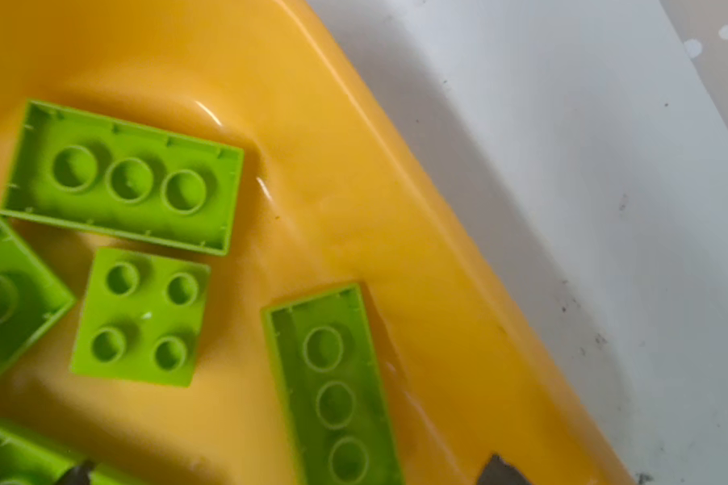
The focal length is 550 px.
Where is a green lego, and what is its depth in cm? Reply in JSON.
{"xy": [110, 176], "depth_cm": 15.9}
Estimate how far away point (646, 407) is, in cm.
21.6
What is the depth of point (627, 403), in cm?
21.4
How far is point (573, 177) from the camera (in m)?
0.222
